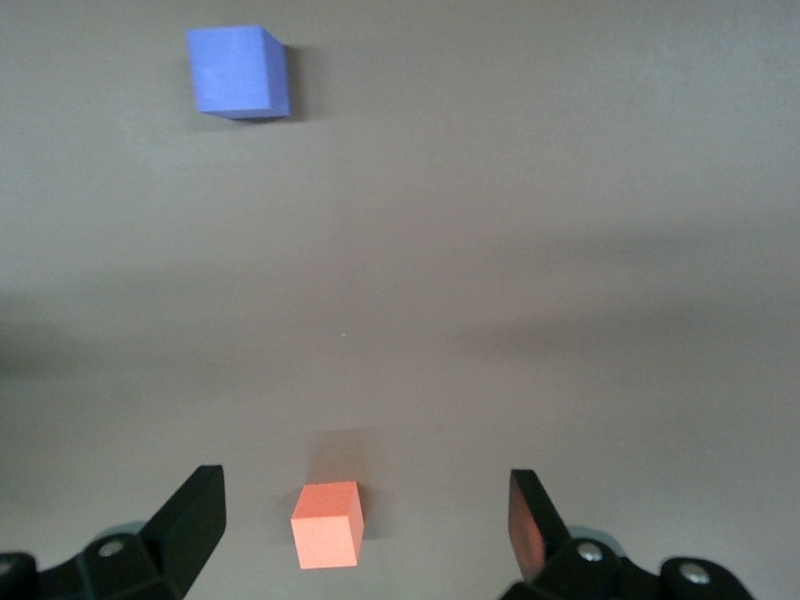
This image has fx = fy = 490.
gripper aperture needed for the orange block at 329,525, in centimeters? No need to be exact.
About 8 centimeters.
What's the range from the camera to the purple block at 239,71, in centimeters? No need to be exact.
About 38 centimeters.
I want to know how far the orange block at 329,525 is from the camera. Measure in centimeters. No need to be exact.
About 49 centimeters.
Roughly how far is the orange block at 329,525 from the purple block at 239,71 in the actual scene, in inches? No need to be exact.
About 17 inches.
